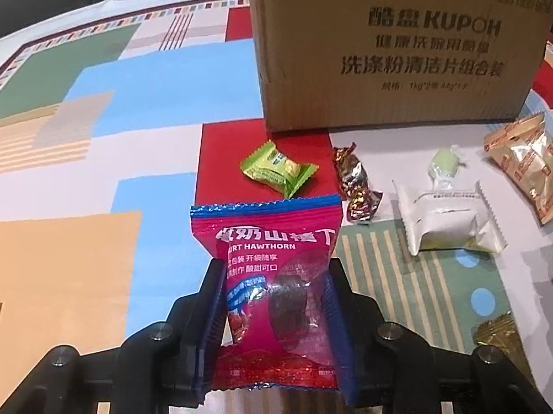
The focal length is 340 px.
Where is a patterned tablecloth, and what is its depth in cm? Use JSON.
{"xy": [20, 248], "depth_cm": 19.4}
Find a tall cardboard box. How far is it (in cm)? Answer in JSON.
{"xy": [394, 23], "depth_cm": 18.3}
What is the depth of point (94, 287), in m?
0.176
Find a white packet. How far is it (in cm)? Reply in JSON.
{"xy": [445, 216], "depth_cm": 16.5}
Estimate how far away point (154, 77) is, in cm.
32.4
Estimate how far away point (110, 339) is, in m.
0.155
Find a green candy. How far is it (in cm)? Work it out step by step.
Pixel: (279, 167)
Edge pixels: (250, 153), (305, 184)
Apparent span = √((305 − 250)² + (184 − 153)²) = 63 px
Physical span ≈ 4.3 cm
Distance = focal length × physical span ÷ apparent span = 340 × 4.3 ÷ 63 = 23.2 cm
